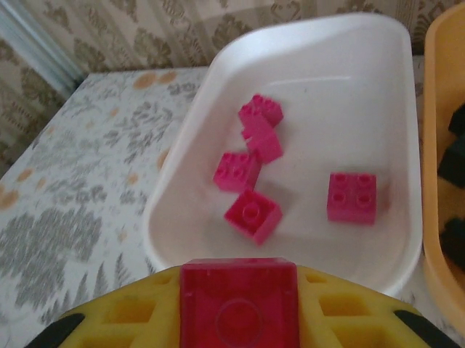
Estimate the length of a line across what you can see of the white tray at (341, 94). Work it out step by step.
Physical size: about 16.5 cm
Edges: (178, 132), (418, 159)
Size in pixels = sqrt((418 - 178)^2 + (159 - 132)^2) = 242 px
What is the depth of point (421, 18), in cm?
26.7
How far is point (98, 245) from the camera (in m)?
0.275
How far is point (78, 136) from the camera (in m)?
0.398
